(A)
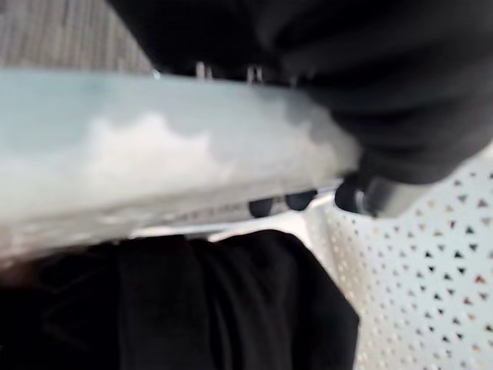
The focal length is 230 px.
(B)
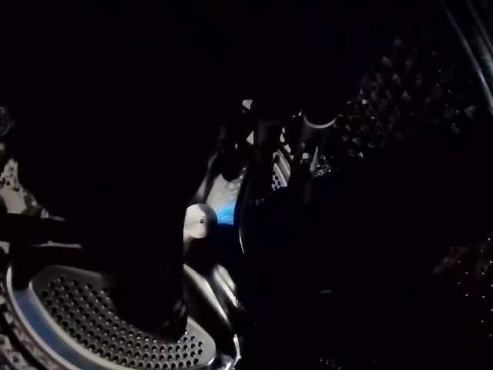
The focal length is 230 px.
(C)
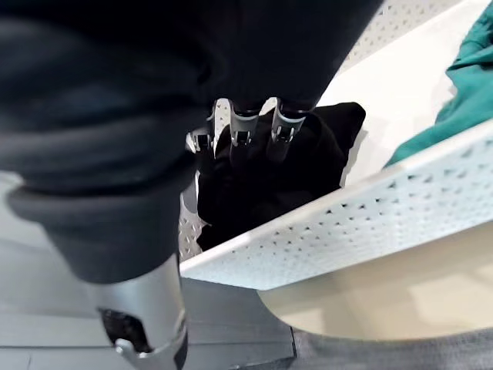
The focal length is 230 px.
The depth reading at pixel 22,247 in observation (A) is 6.2 centimetres.
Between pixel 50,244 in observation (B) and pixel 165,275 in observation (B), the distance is 3.5 centimetres.
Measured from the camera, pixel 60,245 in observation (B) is 6.6 centimetres away.
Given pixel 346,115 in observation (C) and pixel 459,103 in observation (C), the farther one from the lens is pixel 346,115 in observation (C).
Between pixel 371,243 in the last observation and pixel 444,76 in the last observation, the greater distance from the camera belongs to pixel 444,76 in the last observation.
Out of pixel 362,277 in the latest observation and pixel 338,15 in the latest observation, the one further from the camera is pixel 362,277 in the latest observation.
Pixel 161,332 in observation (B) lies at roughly 7.2 centimetres from the camera.
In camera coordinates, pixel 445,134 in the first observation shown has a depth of 5.4 centimetres.
